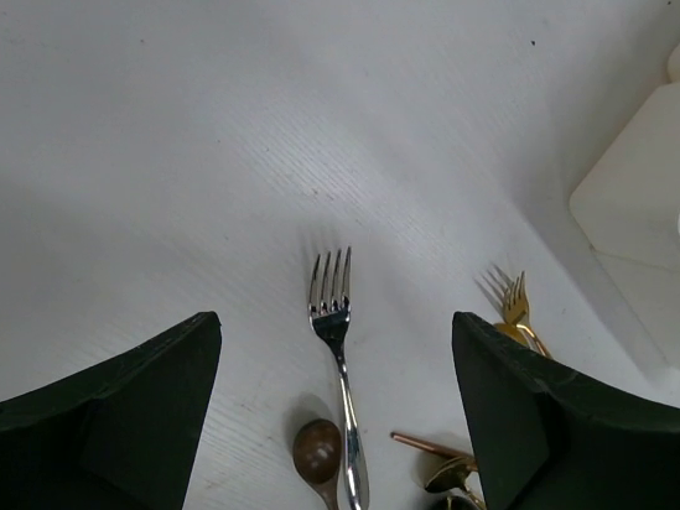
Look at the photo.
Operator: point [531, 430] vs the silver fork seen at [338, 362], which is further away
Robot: The silver fork seen at [338, 362].
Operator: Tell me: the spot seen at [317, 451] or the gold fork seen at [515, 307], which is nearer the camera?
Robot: The spot seen at [317, 451].
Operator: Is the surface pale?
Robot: Yes, the surface is pale.
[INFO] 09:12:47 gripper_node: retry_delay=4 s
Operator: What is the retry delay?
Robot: 4 s
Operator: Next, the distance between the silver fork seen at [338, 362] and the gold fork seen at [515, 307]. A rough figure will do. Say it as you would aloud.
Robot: Fourteen centimetres.
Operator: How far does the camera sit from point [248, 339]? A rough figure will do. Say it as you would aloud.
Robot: Twenty-seven centimetres.
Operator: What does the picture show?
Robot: A pale surface with forks and spoons in silver, gold and brown, seen between two dark gripper fingers, with a white object at the right edge.
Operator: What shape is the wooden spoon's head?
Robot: Oval
